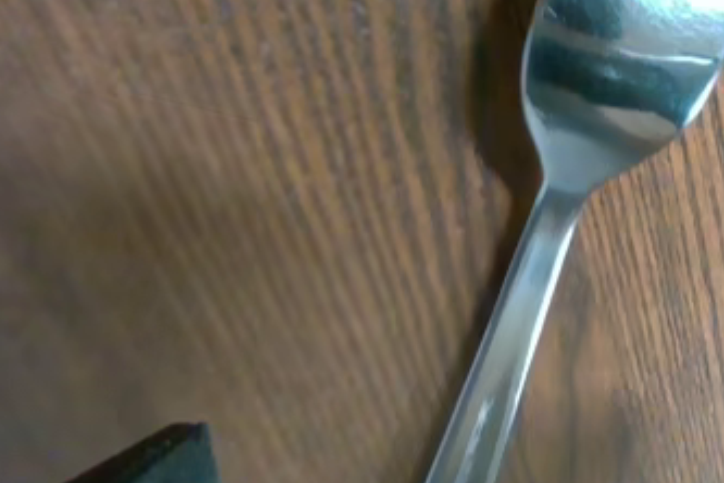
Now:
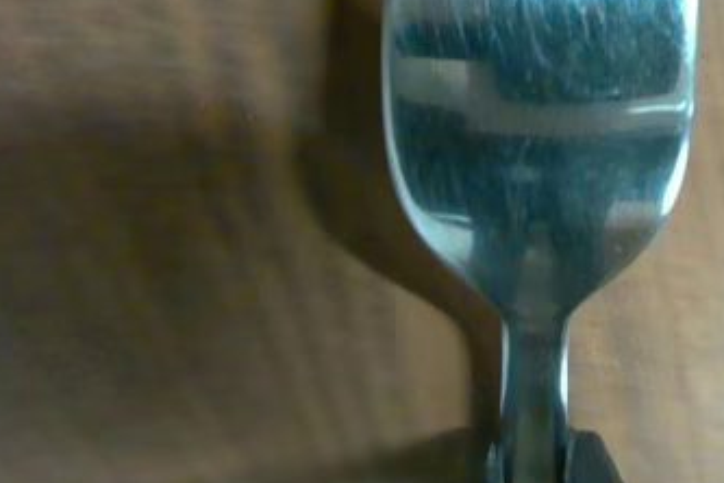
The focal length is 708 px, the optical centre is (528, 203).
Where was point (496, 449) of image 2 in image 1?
on the gripper
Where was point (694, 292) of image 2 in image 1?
[718, 204]
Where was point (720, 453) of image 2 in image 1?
out of view
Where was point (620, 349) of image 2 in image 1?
[663, 245]
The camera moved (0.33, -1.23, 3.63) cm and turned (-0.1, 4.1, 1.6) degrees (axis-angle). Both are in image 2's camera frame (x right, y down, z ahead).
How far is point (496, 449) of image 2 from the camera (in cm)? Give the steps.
Match in image 1: it moves with the camera, so can't triangulate
Depth: about 8.5 cm
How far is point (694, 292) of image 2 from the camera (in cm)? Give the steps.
Match in image 1: (718, 204)
Lens distortion: small
Without the rotation = (718, 204) rotated by (0.1, -4.1, -1.6) degrees = (665, 198)
Parallax in y = 198 - 292 = -94 px
Pixels from centre = 198 - 203 = -5 px
Depth = (focal length * move down - pixels from centre * move ahead) / parallax = (708 * (-1.23) - (-5) * 3.63) / (-94) = (-870.84 - (-18.15)) / (-94) = -852.69 / (-94) = 9.1 cm
